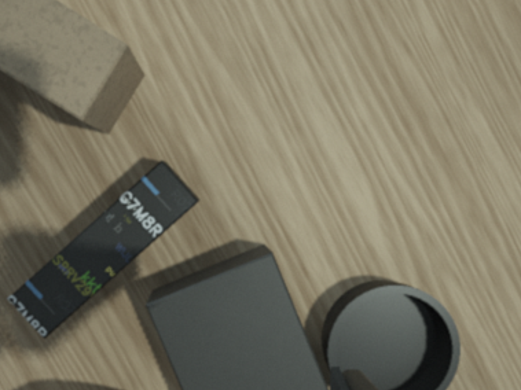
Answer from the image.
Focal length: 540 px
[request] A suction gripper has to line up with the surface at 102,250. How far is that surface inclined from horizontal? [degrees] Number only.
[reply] 0
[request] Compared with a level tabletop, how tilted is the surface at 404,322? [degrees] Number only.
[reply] 0
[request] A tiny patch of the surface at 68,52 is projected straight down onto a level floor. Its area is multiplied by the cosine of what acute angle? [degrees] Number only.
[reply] 0
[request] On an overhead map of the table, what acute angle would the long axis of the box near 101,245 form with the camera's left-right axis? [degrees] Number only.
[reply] 42
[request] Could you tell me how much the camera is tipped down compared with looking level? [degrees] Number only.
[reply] 84
